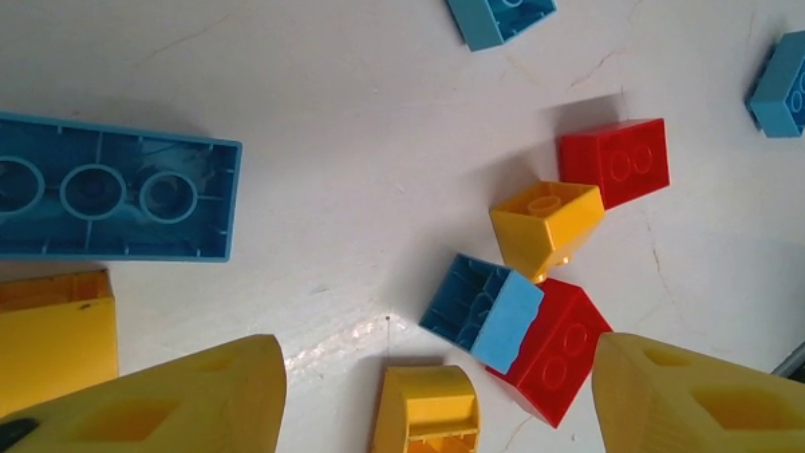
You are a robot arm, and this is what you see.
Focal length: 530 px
Q: Swiping the light blue lego seen at <784, 98> toward the gripper: left or right, from the camera's view?
A: left B: right
A: A
Q: Which of the light blue lego seen at <784, 98> or the yellow lego seen at <426, 426> could be slid right, as the camera sees it, without getting any closer to the other?
A: the light blue lego B: the yellow lego
A: A
Q: I want a half-size crop that excludes the red lego seen at <552, 366>. Which half do I discard, left or right?
A: left B: right
A: B
Q: Rejecting the object shown higher in the frame, which of the light blue lego seen at <784, 98> or the yellow lego seen at <426, 426> would be chosen?
A: the light blue lego B: the yellow lego
A: B
Q: Would the horizontal pixel coordinate of the centre be smaller than that of the red lego seen at <552, 366>?
A: yes B: no
A: A
Q: With fake shallow focus locked on the nearest part of the scene, which of the red lego seen at <552, 366> or the light blue lego seen at <784, 98> would look softer?
A: the red lego B: the light blue lego
A: B
